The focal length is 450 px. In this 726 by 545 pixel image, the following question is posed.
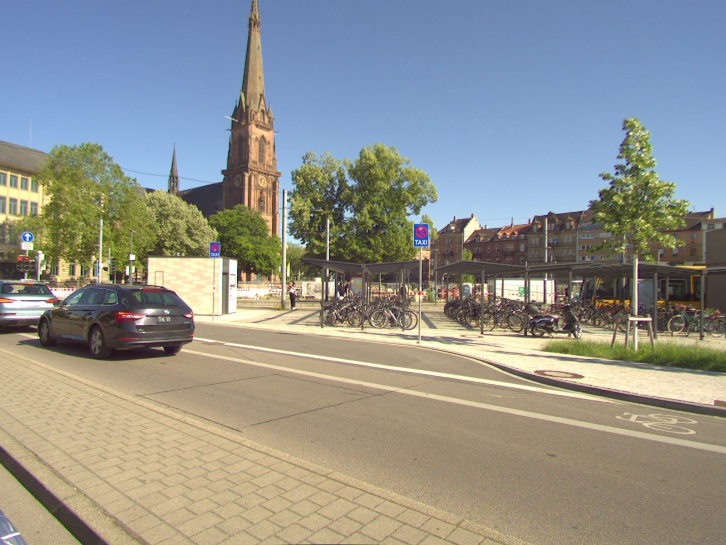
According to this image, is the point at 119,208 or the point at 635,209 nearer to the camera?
the point at 635,209

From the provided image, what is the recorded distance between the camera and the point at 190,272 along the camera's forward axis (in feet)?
71.3

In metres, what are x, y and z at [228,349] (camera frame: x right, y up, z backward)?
(-3.42, -1.87, -11.23)

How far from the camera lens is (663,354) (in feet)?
34.7

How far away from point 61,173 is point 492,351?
71173 mm

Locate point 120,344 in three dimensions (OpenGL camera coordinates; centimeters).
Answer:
(-454, -130, -819)

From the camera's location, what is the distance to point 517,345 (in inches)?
541

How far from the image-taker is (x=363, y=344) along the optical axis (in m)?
12.2

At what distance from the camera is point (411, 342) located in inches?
510

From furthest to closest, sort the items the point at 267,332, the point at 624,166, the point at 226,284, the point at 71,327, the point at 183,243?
the point at 183,243
the point at 226,284
the point at 267,332
the point at 624,166
the point at 71,327

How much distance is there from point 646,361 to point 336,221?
2239 inches

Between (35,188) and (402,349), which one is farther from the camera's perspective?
(35,188)

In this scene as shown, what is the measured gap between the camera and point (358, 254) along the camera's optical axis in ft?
192

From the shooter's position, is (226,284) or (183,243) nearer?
(226,284)

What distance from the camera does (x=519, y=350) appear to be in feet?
39.9

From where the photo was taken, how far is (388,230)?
59.2 metres

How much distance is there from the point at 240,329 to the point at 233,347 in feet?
15.7

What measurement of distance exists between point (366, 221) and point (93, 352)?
164 feet

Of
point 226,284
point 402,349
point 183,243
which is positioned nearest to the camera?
point 402,349

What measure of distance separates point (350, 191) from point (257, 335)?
53.6 metres

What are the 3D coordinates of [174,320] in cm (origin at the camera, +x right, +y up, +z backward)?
(-387, -96, -903)

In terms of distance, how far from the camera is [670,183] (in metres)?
11.5

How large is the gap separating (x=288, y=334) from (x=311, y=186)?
56509 mm
